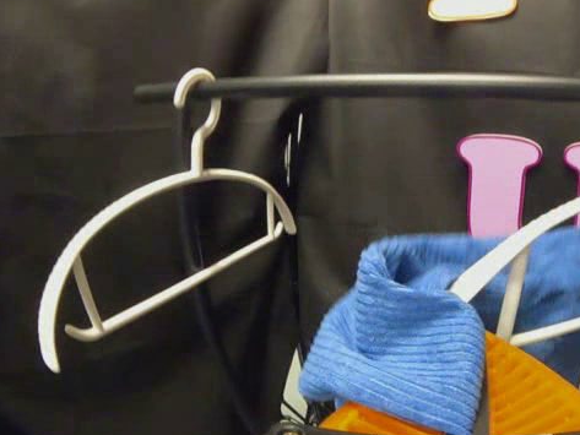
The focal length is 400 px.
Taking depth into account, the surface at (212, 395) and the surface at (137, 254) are 32 centimeters apart.
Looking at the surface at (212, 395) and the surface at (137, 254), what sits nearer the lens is the surface at (137, 254).
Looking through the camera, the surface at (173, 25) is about 54 centimeters away.
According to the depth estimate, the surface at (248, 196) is 70 centimeters from the camera.
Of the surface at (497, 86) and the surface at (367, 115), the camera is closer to the surface at (497, 86).
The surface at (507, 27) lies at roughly 53 centimeters from the camera.
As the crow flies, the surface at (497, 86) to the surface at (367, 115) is 54 centimeters.
